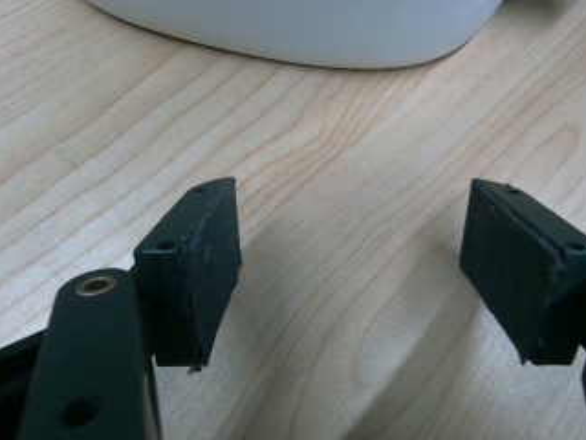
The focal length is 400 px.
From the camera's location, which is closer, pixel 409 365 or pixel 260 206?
pixel 409 365

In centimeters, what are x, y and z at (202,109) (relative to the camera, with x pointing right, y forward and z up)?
(-2.9, 13.2, 3.6)

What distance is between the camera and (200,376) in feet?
0.314

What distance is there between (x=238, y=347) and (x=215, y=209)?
0.137 feet

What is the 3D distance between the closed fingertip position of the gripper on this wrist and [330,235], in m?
0.010

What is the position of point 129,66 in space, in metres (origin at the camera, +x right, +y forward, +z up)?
(-0.056, 0.142, 0.053)

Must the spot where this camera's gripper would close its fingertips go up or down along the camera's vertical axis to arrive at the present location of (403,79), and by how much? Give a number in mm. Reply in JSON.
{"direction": "up", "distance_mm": 43}

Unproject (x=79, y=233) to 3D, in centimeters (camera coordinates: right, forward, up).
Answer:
(-5.9, 11.5, -0.4)

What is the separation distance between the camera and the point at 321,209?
11.3 cm

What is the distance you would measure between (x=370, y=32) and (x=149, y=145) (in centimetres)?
7.7

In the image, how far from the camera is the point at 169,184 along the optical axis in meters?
0.120

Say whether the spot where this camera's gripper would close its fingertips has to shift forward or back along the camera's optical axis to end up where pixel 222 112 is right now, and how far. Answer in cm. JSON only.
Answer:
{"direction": "forward", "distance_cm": 2.4}

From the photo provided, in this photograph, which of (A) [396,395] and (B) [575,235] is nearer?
(B) [575,235]

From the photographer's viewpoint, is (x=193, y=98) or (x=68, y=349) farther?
(x=193, y=98)

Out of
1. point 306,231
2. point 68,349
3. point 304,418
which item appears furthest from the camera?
point 306,231

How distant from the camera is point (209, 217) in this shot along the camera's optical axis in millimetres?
69

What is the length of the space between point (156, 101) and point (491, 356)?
0.409 ft

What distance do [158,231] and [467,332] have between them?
76 millimetres

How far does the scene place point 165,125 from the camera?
0.426 ft

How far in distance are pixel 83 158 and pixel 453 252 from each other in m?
0.112

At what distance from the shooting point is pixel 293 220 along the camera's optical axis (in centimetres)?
11.2

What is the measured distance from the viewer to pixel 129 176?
4.80 inches

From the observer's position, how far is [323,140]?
12.4 centimetres

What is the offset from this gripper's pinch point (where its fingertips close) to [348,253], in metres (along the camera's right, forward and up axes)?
(0.001, 0.000, -0.014)

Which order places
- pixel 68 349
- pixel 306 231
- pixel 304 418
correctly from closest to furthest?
pixel 68 349
pixel 304 418
pixel 306 231

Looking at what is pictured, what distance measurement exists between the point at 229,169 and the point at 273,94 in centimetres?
3.2

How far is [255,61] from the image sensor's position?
14.0cm
